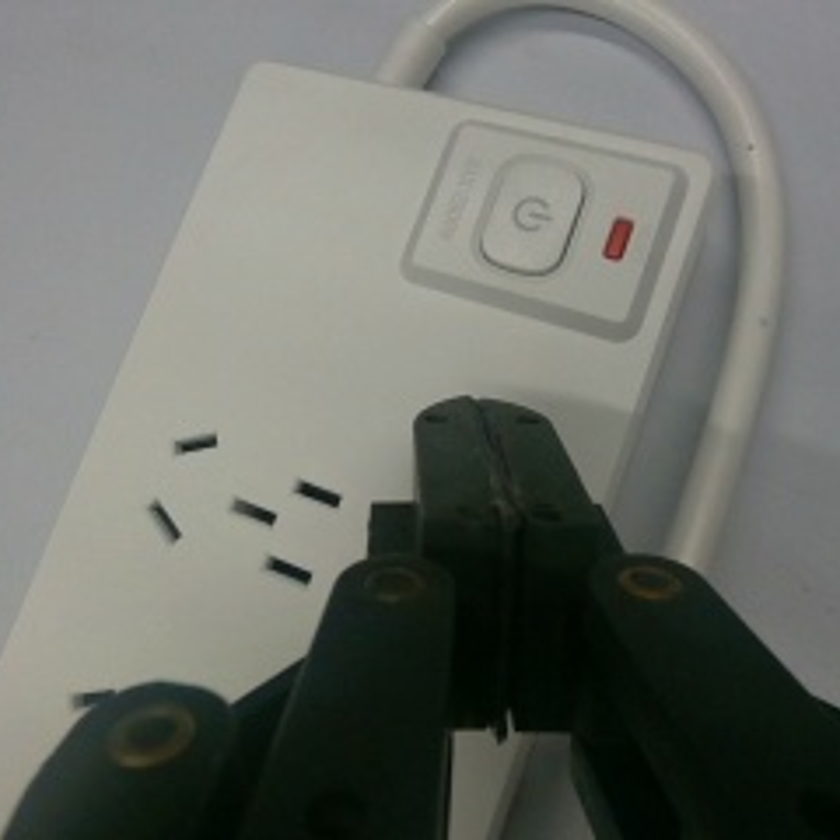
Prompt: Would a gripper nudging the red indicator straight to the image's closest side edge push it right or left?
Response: right

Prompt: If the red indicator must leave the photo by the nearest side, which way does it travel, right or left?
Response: right

